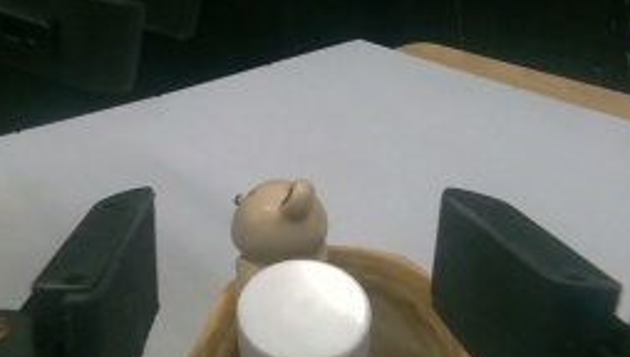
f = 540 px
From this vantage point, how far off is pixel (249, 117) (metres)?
Roughly 0.443 m.
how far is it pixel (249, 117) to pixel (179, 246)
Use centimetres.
roughly 17.7 cm
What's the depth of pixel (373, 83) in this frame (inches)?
It's about 20.2 in away.
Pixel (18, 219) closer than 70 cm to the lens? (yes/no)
yes
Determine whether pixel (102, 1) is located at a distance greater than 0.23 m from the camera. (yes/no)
no
